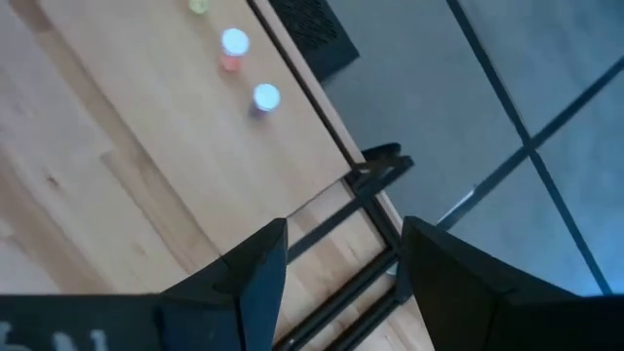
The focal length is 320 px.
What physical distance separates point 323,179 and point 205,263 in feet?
0.601

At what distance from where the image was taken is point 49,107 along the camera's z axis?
353mm

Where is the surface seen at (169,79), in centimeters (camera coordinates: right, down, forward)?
(-16.4, -11.0, 35.5)

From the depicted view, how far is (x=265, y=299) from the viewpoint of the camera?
79mm

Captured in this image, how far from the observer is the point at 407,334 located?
48.9cm

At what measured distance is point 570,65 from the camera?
6.394 ft

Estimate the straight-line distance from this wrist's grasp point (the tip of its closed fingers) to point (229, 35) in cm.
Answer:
28.1

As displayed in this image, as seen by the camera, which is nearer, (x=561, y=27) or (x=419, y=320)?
(x=419, y=320)

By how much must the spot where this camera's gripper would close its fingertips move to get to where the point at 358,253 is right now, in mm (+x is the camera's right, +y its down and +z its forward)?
(53, 95, 360)

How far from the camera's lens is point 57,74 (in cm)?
35.7

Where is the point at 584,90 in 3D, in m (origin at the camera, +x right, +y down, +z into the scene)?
(1.700, -0.549, 1.979)

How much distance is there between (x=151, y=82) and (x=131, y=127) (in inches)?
2.16

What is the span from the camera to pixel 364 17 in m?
1.478

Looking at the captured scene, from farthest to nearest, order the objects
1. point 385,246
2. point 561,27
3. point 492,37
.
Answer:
point 561,27
point 492,37
point 385,246

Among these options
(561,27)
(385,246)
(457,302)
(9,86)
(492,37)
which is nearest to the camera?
(457,302)

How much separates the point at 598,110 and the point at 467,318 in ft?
8.769

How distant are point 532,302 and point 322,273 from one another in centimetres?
41.6

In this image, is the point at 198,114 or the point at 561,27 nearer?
the point at 198,114

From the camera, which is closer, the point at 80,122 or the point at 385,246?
the point at 80,122

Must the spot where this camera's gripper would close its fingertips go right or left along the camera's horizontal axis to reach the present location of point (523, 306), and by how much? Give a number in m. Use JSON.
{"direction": "right", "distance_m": 0.024}

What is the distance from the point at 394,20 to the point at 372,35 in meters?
0.154

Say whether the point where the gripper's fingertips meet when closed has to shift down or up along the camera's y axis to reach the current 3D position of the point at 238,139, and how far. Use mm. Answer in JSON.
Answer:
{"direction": "up", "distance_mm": 63}

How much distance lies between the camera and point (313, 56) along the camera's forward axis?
0.759 meters

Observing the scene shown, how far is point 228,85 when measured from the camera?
0.377 metres

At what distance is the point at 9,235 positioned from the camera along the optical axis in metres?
0.335

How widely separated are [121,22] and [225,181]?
0.206 m

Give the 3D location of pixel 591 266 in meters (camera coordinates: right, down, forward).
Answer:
(1.678, 0.543, 1.905)
